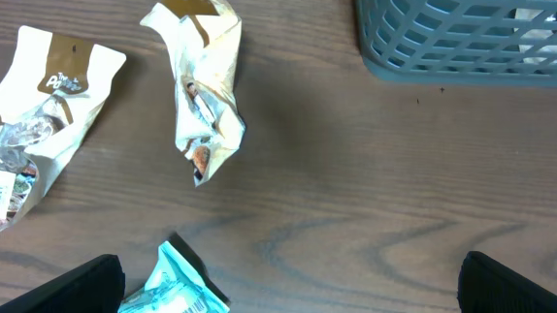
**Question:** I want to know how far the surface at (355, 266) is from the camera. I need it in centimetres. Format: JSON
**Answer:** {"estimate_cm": 31.8}

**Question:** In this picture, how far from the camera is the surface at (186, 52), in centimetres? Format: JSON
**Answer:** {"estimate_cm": 29.9}

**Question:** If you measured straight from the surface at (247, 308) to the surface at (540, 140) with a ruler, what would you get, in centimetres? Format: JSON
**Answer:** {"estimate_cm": 39.2}

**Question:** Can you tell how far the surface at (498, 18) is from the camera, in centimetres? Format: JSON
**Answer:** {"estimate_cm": 25.6}

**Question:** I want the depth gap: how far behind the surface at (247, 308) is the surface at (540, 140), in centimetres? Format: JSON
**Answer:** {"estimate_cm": 8.6}

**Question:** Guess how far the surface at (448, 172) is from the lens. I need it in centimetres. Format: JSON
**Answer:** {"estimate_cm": 35.8}

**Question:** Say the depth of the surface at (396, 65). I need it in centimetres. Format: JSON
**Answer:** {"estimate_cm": 34.5}

